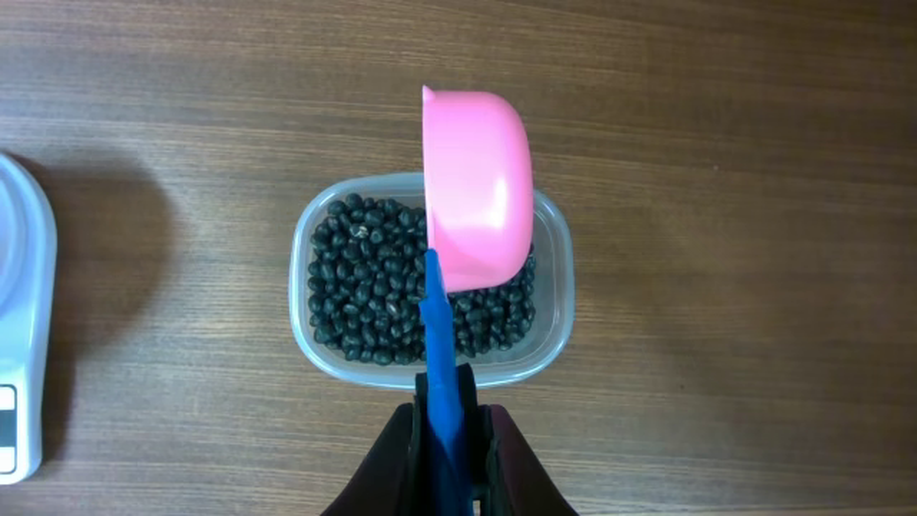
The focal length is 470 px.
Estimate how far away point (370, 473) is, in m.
0.065
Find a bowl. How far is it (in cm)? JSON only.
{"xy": [507, 366], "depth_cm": 26.1}
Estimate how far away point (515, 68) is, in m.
0.361
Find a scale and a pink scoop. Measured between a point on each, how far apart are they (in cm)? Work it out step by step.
Scale: pixel (26, 217), depth ≈ 29.5 cm
Pink scoop: pixel (479, 191), depth ≈ 13.6 cm
Difference in the image plane ≈ 28.1 cm
Depth difference = 29.5 − 13.6 = 15.9 cm
Straight-line distance = √(difference in the image plane² + depth difference²) = √(28.1² + 15.9²) = 32.3 cm
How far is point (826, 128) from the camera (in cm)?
37.5
